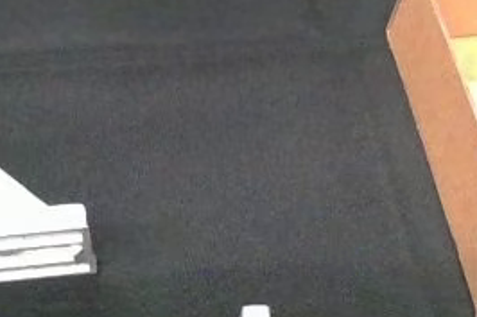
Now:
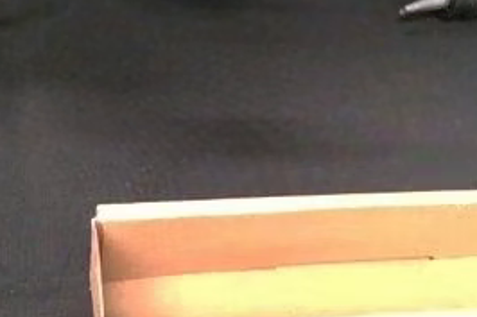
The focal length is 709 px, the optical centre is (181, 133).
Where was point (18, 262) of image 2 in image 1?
[317, 28]
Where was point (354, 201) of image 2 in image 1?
out of view
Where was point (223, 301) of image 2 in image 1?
out of view
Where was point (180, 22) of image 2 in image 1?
out of view
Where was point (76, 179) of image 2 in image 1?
out of view
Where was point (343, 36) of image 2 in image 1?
out of view
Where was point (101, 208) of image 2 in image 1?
out of view
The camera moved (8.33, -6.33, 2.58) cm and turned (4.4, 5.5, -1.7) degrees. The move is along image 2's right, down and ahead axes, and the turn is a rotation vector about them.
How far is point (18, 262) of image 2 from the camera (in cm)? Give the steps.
Same point in image 1: (317, 28)
Lens distortion: small
Corrected for the turn = (317, 28) rotated by (-4.4, -5.5, 1.7) degrees = (249, 87)
Disparity in x = 249 − 18 = 231 px
Pixels from centre = 249 − 181 = 68 px
Depth = (focal length × move right − pixels from centre × move ahead) ÷ disparity = (709 × 8.33 − 68 × 2.58) ÷ 231 = (5905.97 − 175.44) ÷ 231 = 5730.53 ÷ 231 = 24.8 cm
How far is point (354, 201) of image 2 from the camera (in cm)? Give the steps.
Same point in image 1: out of view, so can't triangulate
Depth ≈ 23.9 cm
